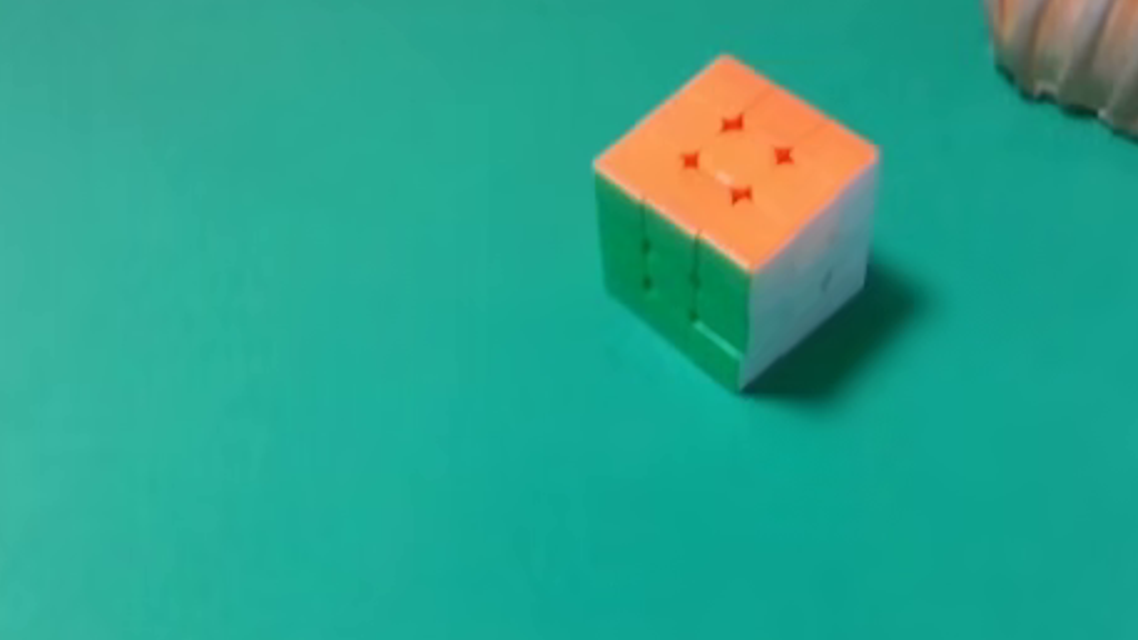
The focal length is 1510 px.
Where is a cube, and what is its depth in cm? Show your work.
Pixel: (733, 215)
Edge pixels: (631, 308), (843, 127)
Apparent size = sqrt((843 - 631)**2 + (308 - 127)**2) = 279 px
Actual size ~ 8.0 cm
Depth = focal length * actual size / apparent size = 1510 * 8.0 / 279 = 43.3 cm
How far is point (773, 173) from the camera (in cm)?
40.5
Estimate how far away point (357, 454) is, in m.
0.42
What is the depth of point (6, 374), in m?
0.43
